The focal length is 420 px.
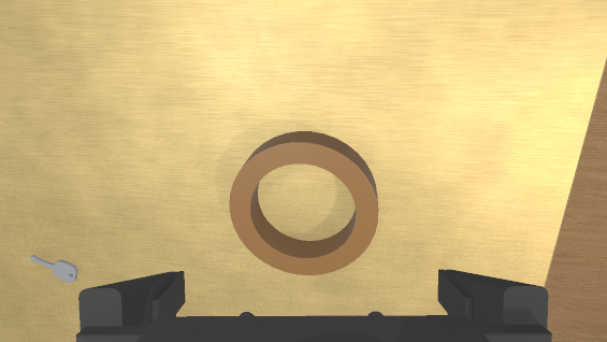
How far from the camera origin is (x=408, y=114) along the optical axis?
0.934ft

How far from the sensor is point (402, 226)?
1.044 feet

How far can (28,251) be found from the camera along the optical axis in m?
0.378

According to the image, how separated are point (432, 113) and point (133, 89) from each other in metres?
0.212

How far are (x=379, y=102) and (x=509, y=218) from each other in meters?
0.129

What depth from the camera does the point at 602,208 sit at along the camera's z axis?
110.0 centimetres

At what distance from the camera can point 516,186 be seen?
294 millimetres

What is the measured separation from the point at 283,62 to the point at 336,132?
6.1 cm

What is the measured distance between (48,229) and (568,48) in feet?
1.375

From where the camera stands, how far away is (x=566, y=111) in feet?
0.888

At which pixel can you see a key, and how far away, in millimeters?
[59, 269], 377 millimeters

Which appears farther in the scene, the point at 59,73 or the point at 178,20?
the point at 59,73

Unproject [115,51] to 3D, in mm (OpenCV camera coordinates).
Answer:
(-133, -85, 294)

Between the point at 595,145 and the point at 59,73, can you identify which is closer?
the point at 59,73

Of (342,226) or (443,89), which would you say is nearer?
(443,89)

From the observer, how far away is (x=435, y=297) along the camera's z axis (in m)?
0.339

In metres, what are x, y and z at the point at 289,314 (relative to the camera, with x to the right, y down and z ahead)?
(-0.012, 0.125, 0.366)

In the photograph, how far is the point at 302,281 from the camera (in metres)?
0.351
